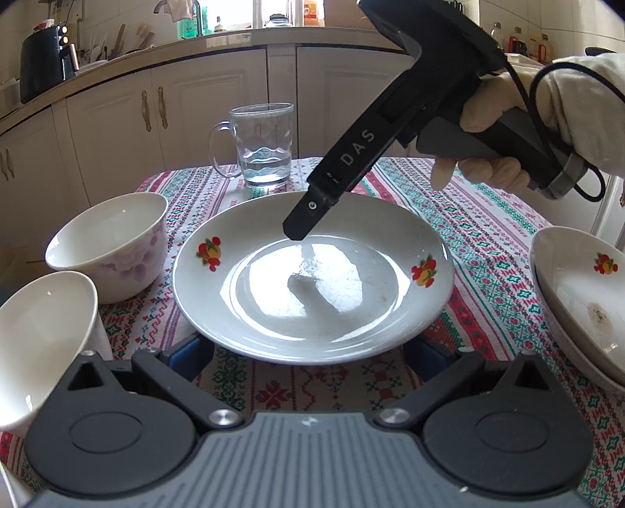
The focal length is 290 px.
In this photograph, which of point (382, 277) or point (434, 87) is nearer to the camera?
point (434, 87)

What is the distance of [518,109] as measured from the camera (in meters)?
0.117

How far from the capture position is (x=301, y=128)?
2.751 ft

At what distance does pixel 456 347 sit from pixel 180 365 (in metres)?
0.146

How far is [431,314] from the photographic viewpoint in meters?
0.127

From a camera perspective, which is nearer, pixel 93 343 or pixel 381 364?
pixel 93 343

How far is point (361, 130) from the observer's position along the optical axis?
0.410ft

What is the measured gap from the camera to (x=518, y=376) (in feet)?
0.214

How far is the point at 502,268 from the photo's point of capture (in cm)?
20.8

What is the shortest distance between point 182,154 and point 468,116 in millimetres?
913

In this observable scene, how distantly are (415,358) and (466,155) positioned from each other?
0.121 m

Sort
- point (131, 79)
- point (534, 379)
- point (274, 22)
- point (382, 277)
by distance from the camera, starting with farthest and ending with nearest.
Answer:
point (274, 22), point (131, 79), point (382, 277), point (534, 379)

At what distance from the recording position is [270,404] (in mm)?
132

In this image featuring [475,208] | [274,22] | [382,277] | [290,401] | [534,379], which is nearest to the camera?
[534,379]

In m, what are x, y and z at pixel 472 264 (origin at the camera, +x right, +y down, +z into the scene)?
(0.134, 0.001, 0.213)

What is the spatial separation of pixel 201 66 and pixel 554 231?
0.914 meters

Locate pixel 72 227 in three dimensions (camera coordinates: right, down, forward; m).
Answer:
(-0.205, -0.031, 0.189)

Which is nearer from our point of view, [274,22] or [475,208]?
[475,208]

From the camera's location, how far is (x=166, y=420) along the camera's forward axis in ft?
0.178

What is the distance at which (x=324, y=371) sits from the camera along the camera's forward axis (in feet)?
0.481

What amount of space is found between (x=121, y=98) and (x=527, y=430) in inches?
42.40

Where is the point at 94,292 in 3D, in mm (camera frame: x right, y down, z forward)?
(-110, 15, 119)

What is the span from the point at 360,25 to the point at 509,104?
1253 millimetres
